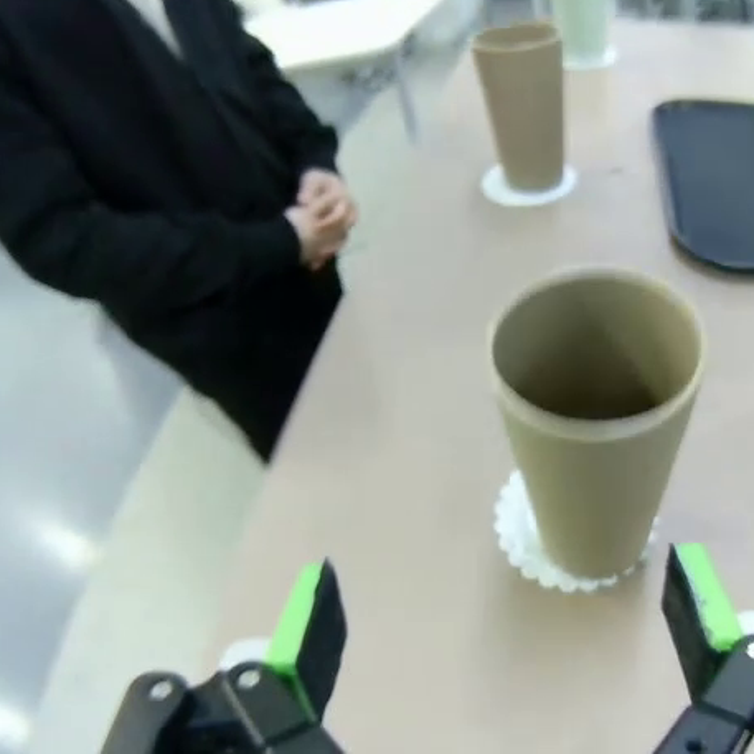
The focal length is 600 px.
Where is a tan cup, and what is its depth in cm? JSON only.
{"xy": [598, 348], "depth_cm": 28.1}
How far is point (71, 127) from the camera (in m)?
0.436
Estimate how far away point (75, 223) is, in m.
0.448
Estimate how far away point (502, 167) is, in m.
0.586
